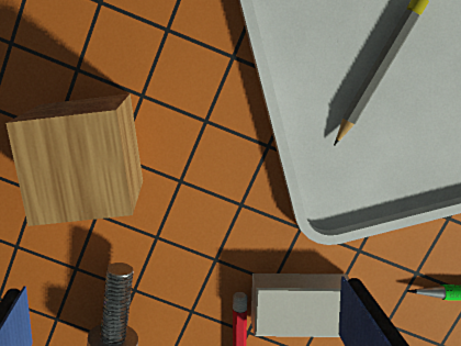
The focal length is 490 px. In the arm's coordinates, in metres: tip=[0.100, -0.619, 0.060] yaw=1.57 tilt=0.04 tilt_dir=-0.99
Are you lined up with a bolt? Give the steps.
Bolt: at (115, 310)
Where the gripper would land: (188, 171)
Error right in the image ≈ -0.044 m
Error up in the image ≈ -0.076 m
Image right, in the arm's axes = (cos(yaw), sin(yaw)) = (cos(1.57), sin(1.57)) = (0.001, 1.000)
Image up, in the arm's axes = (-sin(yaw), cos(yaw)) = (-1.000, 0.001)
Move = error right × image right + error up × image up = -0.044 × (0.001, 1.000) + (-0.076) × (-1.000, 0.001) = (0.076, -0.044) m
Target = tip + move = (0.100, -0.619) + (0.076, -0.044) = (0.176, -0.663) m
Length of the move = √(0.076² + (-0.044)²) = 0.088 m
Lined up (within 0.02 m)? 0.088 ≥ 0.02, so no
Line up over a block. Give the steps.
Block: at (295, 304)
Where the gripper would land: (188, 171)
Error right in the image ≈ 0.060 m
Error up in the image ≈ -0.076 m
Image right, in the arm's axes = (cos(yaw), sin(yaw)) = (cos(1.57), sin(1.57)) = (0.001, 1.000)
Image up, in the arm's axes = (-sin(yaw), cos(yaw)) = (-1.000, 0.001)
Move = error right × image right + error up × image up = 0.060 × (0.001, 1.000) + (-0.076) × (-1.000, 0.001) = (0.076, 0.060) m
Target = tip + move = (0.100, -0.619) + (0.076, 0.060) = (0.176, -0.559) m
Length of the move = √(0.076² + 0.060²) = 0.097 m
Lined up already (within 0.02 m)? 0.097 ≥ 0.02, so no
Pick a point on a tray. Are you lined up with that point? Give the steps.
Tray: at (418, 109)
Where the gripper would land: (188, 171)
Error right in the image ≈ 0.126 m
Error up in the image ≈ 0.033 m
Image right, in the arm's axes = (cos(yaw), sin(yaw)) = (cos(1.57), sin(1.57)) = (0.001, 1.000)
Image up, in the arm's axes = (-sin(yaw), cos(yaw)) = (-1.000, 0.001)
Move = error right × image right + error up × image up = 0.126 × (0.001, 1.000) + 0.033 × (-1.000, 0.001) = (-0.033, 0.126) m
Target = tip + move = (0.100, -0.619) + (-0.033, 0.126) = (0.067, -0.493) m
Length of the move = √((-0.033)² + 0.126²) = 0.130 m
Lined up (within 0.02 m)? 0.130 ≥ 0.02, so no
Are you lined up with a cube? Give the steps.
Cube: at (77, 159)
Where the gripper would land: (188, 171)
Error right in the image ≈ -0.051 m
Error up in the image ≈ 0.023 m
Image right, in the arm's axes = (cos(yaw), sin(yaw)) = (cos(1.57), sin(1.57)) = (0.001, 1.000)
Image up, in the arm's axes = (-sin(yaw), cos(yaw)) = (-1.000, 0.001)
Move = error right × image right + error up × image up = -0.051 × (0.001, 1.000) + 0.023 × (-1.000, 0.001) = (-0.023, -0.051) m
Target = tip + move = (0.100, -0.619) + (-0.023, -0.051) = (0.077, -0.670) m
Length of the move = √((-0.023)² + (-0.051)²) = 0.056 m
Lined up (within 0.02 m)? 0.056 ≥ 0.02, so no
